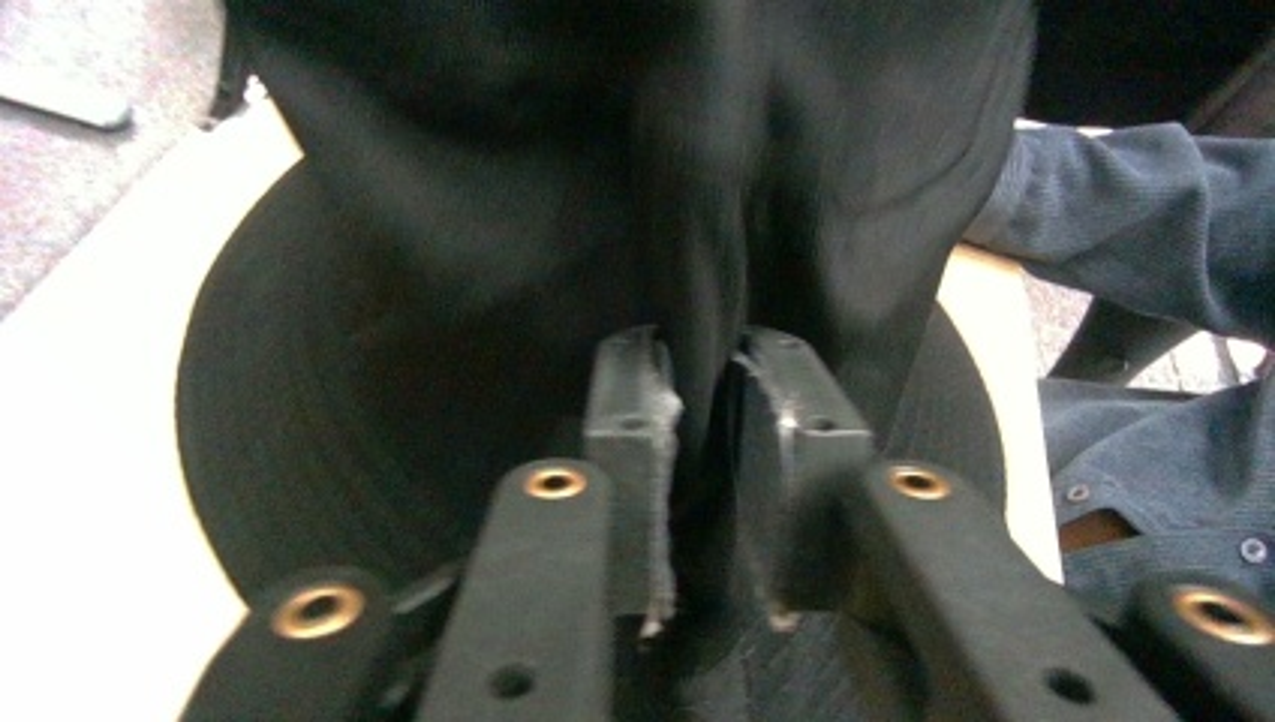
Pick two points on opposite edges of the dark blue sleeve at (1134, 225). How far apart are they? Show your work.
Actual size ≈ 12.6 cm
Opposite edges: (1116, 303), (1157, 127)
Apparent size = √((1157 - 1116)² + (303 - 127)²) = 181 px
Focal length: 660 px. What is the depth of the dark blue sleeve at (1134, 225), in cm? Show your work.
Distance from the camera = focal length · actual size / apparent size = 660 · 12.6 / 181 = 45.9 cm
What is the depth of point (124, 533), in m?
0.311
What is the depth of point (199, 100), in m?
1.315
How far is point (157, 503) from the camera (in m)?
0.319
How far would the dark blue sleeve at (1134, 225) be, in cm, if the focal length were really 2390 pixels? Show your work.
Distance from the camera = focal length · actual size / apparent size = 2390 · 12.6 / 181 = 166.4 cm
